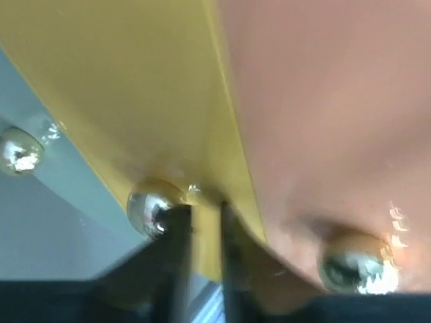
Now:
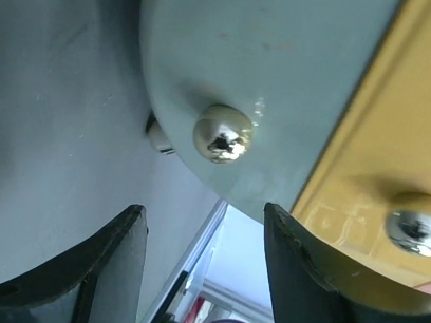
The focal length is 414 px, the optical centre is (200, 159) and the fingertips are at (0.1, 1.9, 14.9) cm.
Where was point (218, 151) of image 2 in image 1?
[11, 165]
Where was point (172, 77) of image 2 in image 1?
out of view
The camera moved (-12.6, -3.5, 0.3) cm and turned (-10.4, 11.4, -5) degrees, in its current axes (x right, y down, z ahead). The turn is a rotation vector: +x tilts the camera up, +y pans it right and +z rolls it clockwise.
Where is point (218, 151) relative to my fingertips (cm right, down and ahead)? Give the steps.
Match in image 1: (11, 165)
Lens distortion: small
With the camera's turn undone = (11, 165) rotated by (10.4, -11.4, 5) degrees = (-101, 62)
Shift in x = -101 - 218 = -319 px
Pixels from centre = -101 - 200 = -301 px
Depth = (focal length * move right - pixels from centre * move ahead) / shift = (414 * (-12.6) - (-301) * 0.3) / (-319) = (-5216.4 - (-90.3)) / (-319) = -5126.1 / (-319) = 16.1 cm
Right of the camera = (x - centre x) * depth / focal length = (218 - 200) * 16.1 / 414 = 0.7 cm
Down from the camera = (y - centre y) * depth / focal length = (151 - 159) * 16.1 / 414 = -0.3 cm
Offset = (right, down, depth) - fingertips = (0.7, -0.3, 16.1) - (0.1, 1.9, 14.9) = (0.6, -2.2, 1.2) cm
Between the fingers? no
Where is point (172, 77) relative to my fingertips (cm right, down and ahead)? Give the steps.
Match in image 1: out of view, so can't triangulate
Estimated depth ≈ 15.6 cm
Right of the camera = (x - centre x) * depth / focal length = (172 - 200) * 15.6 / 414 = -1.1 cm
Down from the camera = (y - centre y) * depth / focal length = (77 - 159) * 15.6 / 414 = -3.1 cm
Offset = (right, down, depth) - fingertips = (-1.1, -3.1, 15.6) - (0.1, 1.9, 14.9) = (-1.2, -5.0, 0.7) cm
Between the fingers? no
